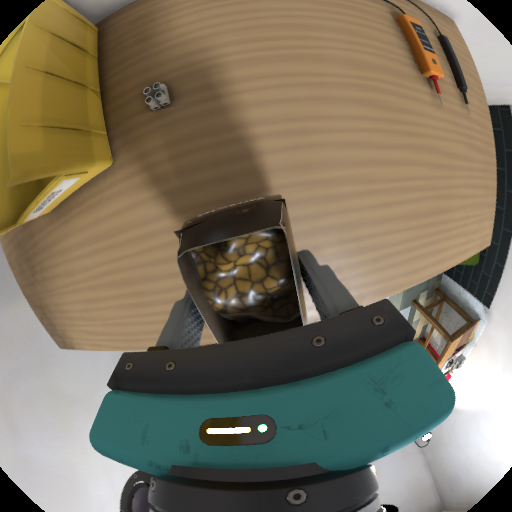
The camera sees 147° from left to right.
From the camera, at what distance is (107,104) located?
0.128 m

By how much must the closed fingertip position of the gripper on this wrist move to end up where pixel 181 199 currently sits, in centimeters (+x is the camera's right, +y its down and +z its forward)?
(-6.8, -6.9, 2.7)

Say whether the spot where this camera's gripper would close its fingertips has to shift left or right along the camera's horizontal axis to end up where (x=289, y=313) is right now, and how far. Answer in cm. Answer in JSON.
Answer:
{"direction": "right", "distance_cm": 3.2}

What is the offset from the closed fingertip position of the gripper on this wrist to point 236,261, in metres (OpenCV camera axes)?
(-0.010, -0.011, -0.017)

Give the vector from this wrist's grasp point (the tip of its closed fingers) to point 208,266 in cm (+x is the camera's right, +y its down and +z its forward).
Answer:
(-3.0, -0.7, -1.5)

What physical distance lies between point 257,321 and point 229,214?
4.37 inches

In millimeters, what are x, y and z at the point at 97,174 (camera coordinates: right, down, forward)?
(-175, -90, 159)

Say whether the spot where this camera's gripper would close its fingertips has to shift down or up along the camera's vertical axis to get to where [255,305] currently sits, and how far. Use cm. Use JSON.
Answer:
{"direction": "down", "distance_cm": 2.4}

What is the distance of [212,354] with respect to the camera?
60 millimetres

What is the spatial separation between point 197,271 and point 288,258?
6.5 cm

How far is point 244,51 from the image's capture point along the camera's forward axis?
0.119 m

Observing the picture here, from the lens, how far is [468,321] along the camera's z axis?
0.841 m

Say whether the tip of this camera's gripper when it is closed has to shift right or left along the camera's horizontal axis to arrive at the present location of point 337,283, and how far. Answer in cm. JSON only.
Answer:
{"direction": "right", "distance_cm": 4.6}

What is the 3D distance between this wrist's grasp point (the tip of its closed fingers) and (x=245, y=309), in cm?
2.8

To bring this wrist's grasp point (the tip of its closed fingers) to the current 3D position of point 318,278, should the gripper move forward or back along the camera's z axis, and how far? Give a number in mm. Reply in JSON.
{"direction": "back", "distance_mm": 46}

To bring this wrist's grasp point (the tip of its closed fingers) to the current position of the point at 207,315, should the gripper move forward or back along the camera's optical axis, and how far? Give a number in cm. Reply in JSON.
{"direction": "back", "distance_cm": 3.0}

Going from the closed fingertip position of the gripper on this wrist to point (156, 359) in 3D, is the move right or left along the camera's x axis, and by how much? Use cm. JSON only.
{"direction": "left", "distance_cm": 3.4}

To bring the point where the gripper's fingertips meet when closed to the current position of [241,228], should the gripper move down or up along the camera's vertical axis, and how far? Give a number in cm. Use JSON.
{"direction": "up", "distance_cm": 2.8}

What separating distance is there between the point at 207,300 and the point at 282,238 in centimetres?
6.9

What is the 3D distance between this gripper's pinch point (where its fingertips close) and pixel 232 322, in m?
0.059
